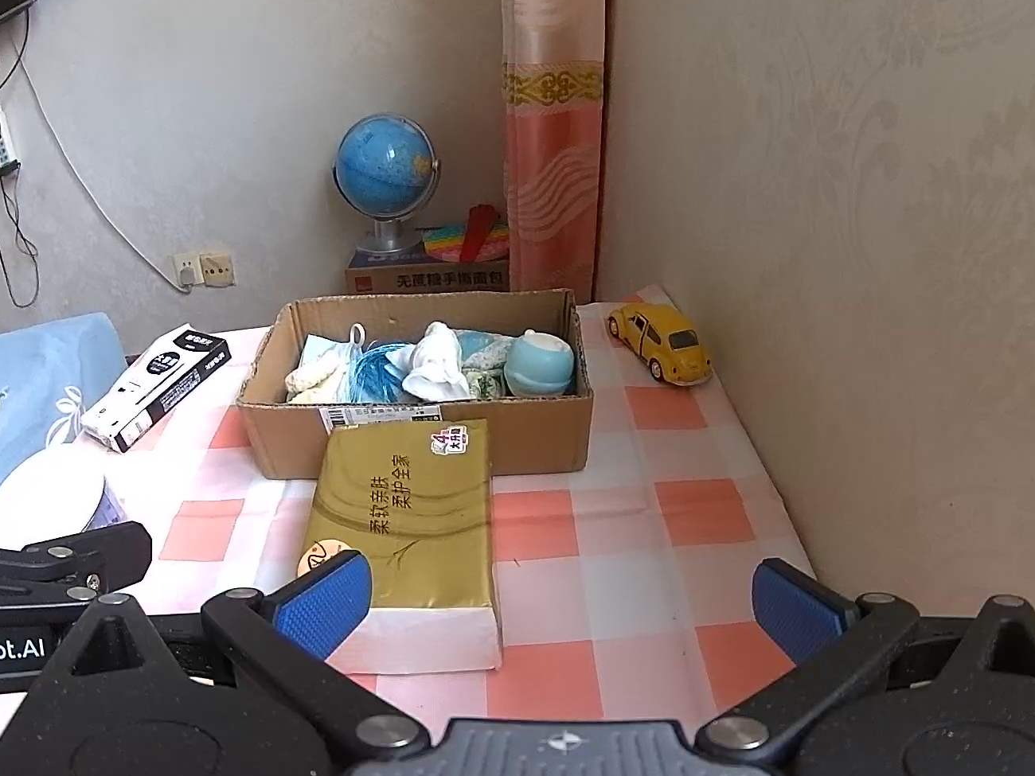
[request] If the white soft cloth toy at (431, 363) were slid straight toward the yellow toy car, would it move right or left across the image?
[reply] Right.
[request] If this image had been mistakenly mirrored left-to-right, on which side of the yellow toy car would the white soft cloth toy appear, left or right?
[reply] Right.
